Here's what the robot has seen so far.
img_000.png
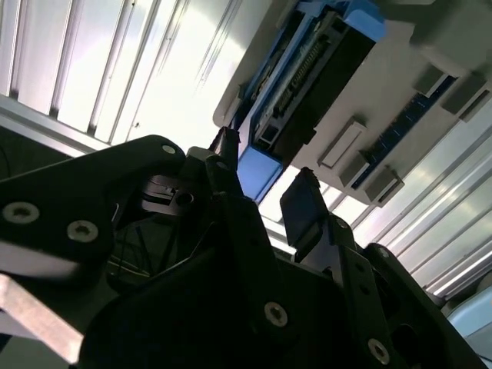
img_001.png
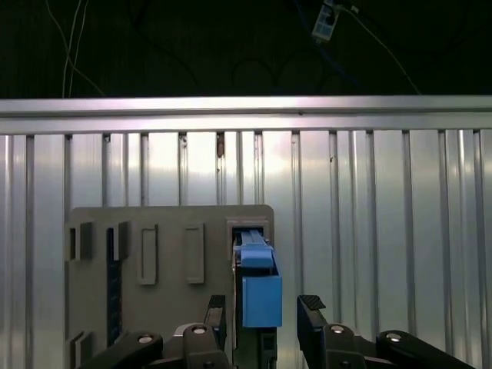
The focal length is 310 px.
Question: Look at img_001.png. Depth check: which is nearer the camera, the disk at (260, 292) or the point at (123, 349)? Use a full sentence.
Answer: Between the disk at (260, 292) and the point at (123, 349), the lens is nearest to the point at (123, 349).

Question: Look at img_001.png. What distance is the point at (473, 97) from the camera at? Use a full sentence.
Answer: Looking through the camera, the point at (473, 97) is about 328 mm away.

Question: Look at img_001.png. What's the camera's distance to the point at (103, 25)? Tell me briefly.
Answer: The point at (103, 25) sits 1165 mm from the camera.

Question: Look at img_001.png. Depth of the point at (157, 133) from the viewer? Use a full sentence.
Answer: Along the camera's viewing axis, the point at (157, 133) is 321 mm out.

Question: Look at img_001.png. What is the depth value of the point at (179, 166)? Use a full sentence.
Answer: The distance from the camera to the point at (179, 166) is 322 mm.

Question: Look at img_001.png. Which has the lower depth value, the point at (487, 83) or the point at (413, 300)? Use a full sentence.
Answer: Out of the point at (487, 83) and the point at (413, 300), closest to the camera is the point at (413, 300).

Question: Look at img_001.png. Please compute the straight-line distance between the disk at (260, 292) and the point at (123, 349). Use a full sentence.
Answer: distance from the disk at (260, 292) to the point at (123, 349) is roughly 73 mm

